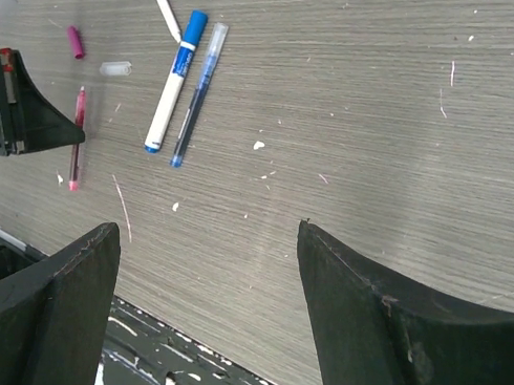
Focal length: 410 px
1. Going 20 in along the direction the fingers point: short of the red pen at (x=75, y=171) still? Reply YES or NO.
NO.
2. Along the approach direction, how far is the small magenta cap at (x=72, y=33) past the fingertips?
That'd be 37.5 cm.
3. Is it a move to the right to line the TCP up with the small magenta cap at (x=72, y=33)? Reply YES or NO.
NO.
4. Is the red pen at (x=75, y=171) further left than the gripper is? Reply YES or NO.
YES.
